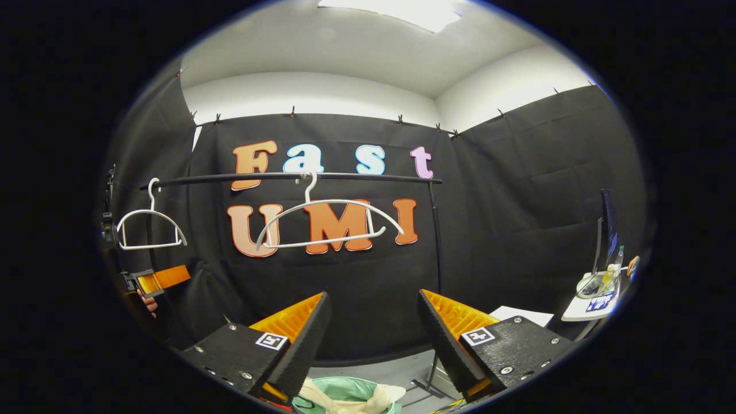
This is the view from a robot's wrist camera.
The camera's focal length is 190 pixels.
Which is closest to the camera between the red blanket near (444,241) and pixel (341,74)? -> not in the image
Give the pixel coordinates of a black rail. -> (288,176)
Camera-to-pixel (356,267) range? -> 94.1 centimeters
Is pixel (414,159) or is pixel (378,223) the farther one from the camera? -> pixel (414,159)
